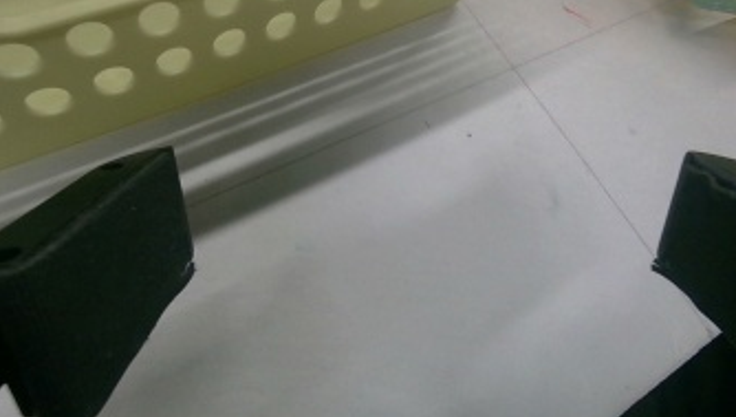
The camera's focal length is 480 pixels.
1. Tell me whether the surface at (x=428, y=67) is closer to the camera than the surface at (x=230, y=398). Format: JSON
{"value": false}
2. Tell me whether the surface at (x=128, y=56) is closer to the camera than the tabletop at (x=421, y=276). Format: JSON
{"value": true}
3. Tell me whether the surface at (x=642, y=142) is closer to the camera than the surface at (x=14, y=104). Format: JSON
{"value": false}
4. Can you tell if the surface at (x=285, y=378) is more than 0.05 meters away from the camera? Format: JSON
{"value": true}
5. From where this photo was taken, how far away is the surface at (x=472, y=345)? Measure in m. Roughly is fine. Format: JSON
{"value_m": 0.13}
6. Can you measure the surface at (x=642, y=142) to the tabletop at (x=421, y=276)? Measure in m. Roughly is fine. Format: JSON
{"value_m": 0.10}
